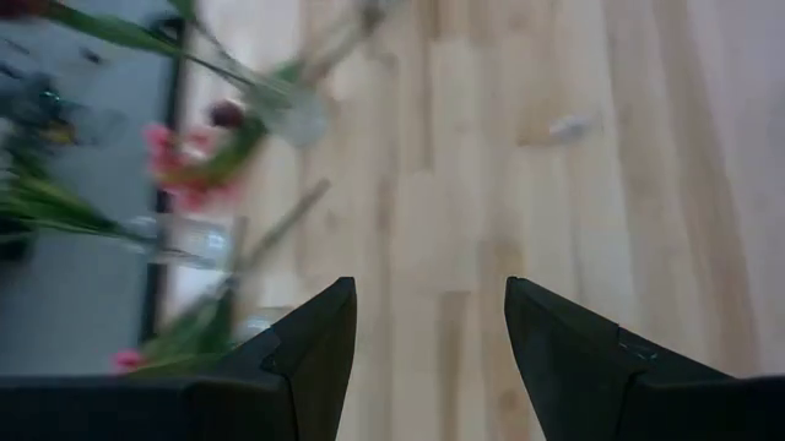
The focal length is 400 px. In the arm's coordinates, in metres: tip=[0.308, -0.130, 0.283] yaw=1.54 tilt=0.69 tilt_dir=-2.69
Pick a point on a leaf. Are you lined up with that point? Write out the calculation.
Leaf: pixel (113, 30)
Where the gripper would land if it went straight down: (519, 316)
Gap right in the picture ≈ -0.247 m
Gap up in the picture ≈ 0.198 m
Picture right, in the arm's axes = (cos(yaw), sin(yaw)) = (cos(1.54), sin(1.54)) = (0.031, 1.000)
Picture up, in the arm's axes = (-sin(yaw), cos(yaw)) = (-1.000, 0.031)
Move = gap right × picture right + gap up × picture up = -0.247 × (0.031, 1.000) + 0.198 × (-1.000, 0.031) = (-0.206, -0.241) m
New position = tip + move = (0.308, -0.130) + (-0.206, -0.241) = (0.102, -0.371) m
Distance to move = √((-0.206)² + (-0.241)²) = 0.317 m
Lined up (within 0.02 m)? 0.317 ≥ 0.02, so no
